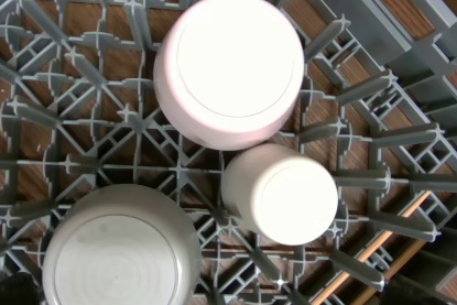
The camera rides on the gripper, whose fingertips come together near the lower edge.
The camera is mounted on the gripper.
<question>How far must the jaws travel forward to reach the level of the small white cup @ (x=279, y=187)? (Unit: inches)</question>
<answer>Roughly 4.9 inches.</answer>
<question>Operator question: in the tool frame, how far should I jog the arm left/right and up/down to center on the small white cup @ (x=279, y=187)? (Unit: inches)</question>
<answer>1.7 inches to the right; 1.5 inches down.</answer>
